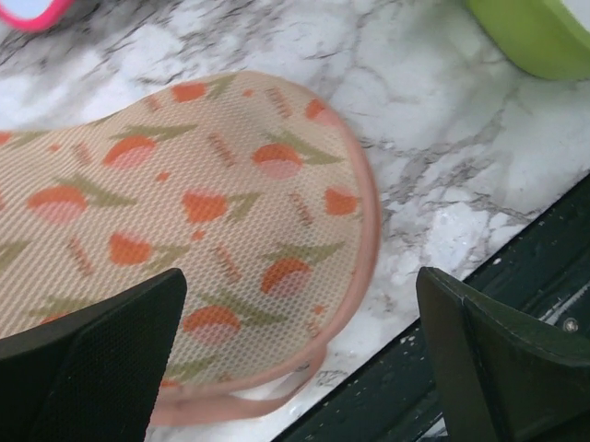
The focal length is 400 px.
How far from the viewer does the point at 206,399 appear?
0.256 m

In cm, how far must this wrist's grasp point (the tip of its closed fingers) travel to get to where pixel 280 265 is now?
7.8

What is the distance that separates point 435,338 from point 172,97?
7.90 inches

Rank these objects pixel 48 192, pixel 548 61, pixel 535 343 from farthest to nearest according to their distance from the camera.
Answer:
1. pixel 548 61
2. pixel 48 192
3. pixel 535 343

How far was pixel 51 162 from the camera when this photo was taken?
229 millimetres

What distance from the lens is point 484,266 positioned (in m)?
0.289

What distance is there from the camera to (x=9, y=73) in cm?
26.4

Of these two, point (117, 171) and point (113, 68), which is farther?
point (113, 68)

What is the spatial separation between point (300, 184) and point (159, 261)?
8.9 cm

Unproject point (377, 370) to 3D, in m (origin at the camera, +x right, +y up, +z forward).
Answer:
(0.058, -0.104, 0.273)

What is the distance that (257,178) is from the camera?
0.230 meters

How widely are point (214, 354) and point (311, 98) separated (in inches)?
6.14

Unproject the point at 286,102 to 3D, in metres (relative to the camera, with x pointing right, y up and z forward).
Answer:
(-0.005, 0.070, 0.239)

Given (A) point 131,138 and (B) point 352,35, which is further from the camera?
(B) point 352,35

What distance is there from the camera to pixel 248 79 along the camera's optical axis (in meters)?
0.245

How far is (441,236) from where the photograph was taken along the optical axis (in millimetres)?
284

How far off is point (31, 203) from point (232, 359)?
0.431 feet

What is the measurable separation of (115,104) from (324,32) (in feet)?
0.496

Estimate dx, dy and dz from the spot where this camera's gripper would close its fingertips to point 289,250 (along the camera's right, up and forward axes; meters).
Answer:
(-0.005, 0.003, 0.080)

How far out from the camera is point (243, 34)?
28.1cm

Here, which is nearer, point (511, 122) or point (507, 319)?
point (507, 319)

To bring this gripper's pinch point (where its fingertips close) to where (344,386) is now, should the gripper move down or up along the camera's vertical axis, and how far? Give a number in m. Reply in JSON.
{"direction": "down", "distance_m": 0.094}

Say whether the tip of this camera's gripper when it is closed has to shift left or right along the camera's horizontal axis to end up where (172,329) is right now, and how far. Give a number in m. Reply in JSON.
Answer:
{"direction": "left", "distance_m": 0.044}

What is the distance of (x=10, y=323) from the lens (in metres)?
0.201

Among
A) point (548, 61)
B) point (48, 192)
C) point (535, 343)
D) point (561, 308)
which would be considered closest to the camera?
point (535, 343)

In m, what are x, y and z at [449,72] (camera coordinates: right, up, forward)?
(0.117, 0.112, 0.294)

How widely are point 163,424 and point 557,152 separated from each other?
34.3 cm
